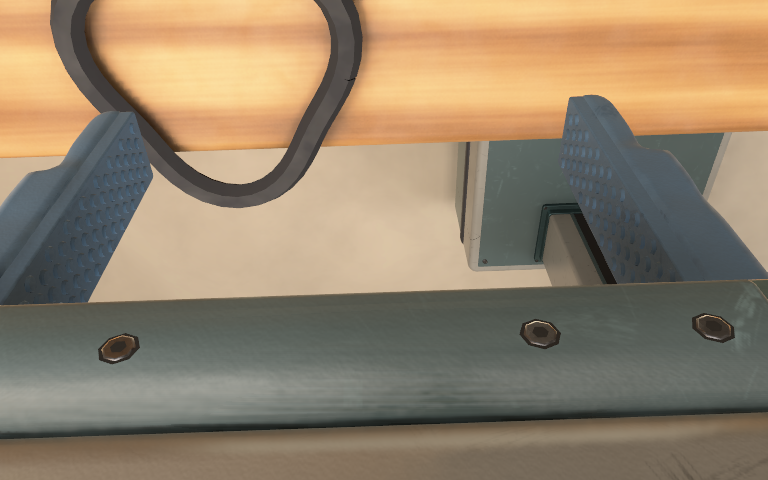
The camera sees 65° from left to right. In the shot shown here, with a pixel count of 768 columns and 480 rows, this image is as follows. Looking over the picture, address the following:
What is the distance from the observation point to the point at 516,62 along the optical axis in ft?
1.46

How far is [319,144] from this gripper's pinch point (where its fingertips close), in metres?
0.31

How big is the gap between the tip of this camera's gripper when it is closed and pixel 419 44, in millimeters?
298

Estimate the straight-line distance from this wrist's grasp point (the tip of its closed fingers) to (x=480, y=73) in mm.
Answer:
314

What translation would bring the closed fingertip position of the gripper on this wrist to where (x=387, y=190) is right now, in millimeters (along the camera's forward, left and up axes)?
(1204, -16, 84)

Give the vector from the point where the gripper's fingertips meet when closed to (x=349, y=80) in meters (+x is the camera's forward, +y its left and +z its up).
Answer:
(0.269, 0.017, 0.086)

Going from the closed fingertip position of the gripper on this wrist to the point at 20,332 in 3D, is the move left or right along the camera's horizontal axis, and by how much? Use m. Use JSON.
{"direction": "left", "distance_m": 0.037}

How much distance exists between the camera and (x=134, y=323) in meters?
0.08

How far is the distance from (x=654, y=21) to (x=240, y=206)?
33.9 centimetres

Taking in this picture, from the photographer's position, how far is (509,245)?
45.32 inches

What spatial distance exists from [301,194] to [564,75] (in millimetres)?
968

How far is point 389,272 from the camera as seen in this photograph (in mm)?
1514

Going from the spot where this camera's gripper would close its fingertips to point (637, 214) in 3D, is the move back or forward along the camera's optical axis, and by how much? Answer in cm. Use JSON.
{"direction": "back", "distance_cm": 4.6}

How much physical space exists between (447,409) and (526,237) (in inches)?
43.61

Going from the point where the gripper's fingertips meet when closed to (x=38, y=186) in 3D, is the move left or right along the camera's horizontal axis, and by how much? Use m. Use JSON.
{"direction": "left", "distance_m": 0.064}

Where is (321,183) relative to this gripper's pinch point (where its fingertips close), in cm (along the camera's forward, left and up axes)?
(118.8, 13.1, 9.9)

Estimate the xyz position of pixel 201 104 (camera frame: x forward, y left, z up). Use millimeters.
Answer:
(458, 138, 103)

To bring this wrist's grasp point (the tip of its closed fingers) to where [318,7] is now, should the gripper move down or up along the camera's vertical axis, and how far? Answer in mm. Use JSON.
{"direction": "up", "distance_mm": 133}

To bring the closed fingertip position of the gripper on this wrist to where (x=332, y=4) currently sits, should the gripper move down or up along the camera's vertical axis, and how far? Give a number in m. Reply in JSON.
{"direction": "up", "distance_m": 0.127}

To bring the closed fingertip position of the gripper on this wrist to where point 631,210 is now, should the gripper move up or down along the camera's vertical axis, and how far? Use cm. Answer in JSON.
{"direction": "down", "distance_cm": 2.2}
